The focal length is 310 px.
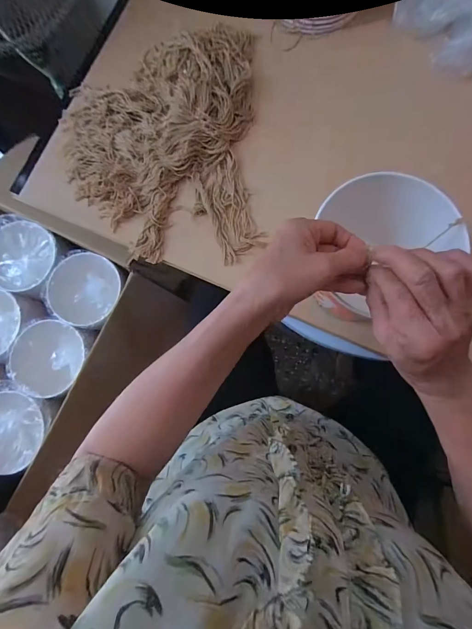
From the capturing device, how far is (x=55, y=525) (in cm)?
22.5

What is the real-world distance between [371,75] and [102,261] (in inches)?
25.04

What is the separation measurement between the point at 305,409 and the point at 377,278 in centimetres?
29.3

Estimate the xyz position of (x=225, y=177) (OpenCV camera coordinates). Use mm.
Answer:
(-16, -214, 491)

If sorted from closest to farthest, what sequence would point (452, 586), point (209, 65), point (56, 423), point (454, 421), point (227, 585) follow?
point (227, 585)
point (452, 586)
point (454, 421)
point (209, 65)
point (56, 423)

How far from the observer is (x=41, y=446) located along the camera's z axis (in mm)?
644

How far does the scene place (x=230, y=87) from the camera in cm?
49.3

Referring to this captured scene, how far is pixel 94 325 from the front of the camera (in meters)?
0.69

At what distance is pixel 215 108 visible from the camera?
0.48 m

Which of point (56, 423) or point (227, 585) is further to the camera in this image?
point (56, 423)

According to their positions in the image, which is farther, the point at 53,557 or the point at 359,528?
the point at 359,528

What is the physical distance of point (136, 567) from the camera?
0.18m

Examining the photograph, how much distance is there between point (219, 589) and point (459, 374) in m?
0.26

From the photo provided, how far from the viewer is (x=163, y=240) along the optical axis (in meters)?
0.48

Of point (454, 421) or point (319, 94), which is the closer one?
point (454, 421)

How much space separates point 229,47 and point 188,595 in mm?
664

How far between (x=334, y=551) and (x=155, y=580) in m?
0.12

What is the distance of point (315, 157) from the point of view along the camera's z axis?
0.55m

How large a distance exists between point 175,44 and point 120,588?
665 millimetres

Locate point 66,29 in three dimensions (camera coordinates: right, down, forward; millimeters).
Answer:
(-437, -736, 808)

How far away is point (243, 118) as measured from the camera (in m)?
0.51

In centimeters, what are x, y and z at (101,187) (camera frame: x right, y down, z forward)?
(-20.8, -19.6, 48.4)

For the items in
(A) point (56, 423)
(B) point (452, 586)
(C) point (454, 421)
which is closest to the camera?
(B) point (452, 586)
